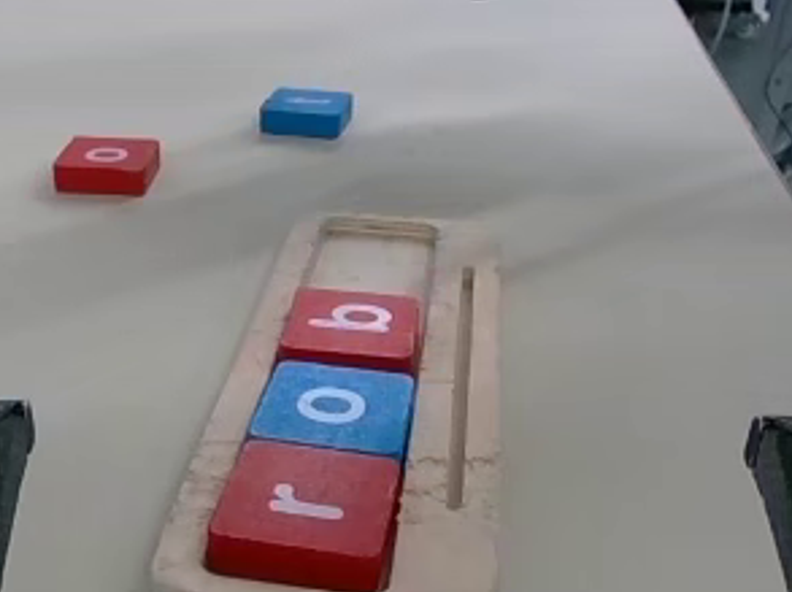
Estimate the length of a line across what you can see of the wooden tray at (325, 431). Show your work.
Real size ≈ 5.9 cm
Endpoints: (207, 424), (498, 442)
Apparent size = √((498 - 207)² + (442 - 424)²) = 292 px
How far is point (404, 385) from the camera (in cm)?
22.0
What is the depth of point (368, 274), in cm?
28.2
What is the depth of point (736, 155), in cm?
38.4
